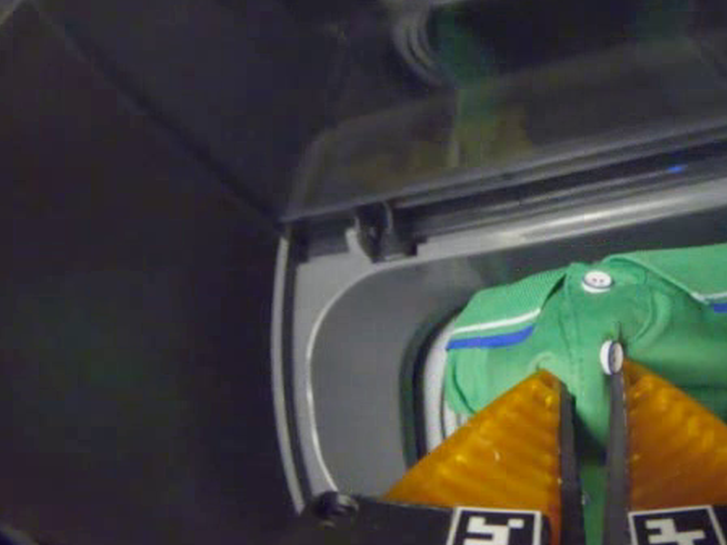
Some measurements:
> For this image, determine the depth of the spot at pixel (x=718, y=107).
Roughly 0.169m from the viewpoint.
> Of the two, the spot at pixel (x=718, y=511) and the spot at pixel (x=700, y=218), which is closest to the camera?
I'd say the spot at pixel (x=718, y=511).
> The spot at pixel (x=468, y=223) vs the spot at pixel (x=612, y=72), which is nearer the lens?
It looks like the spot at pixel (x=612, y=72) is nearer.
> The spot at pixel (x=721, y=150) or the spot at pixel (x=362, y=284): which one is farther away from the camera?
I think the spot at pixel (x=362, y=284).
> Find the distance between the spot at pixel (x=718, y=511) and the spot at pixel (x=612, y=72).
It's about 0.178m.
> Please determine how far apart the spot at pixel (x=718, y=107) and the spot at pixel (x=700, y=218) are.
Estimated: 0.058m.
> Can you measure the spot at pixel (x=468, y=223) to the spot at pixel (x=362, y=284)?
Straight line: 0.067m.
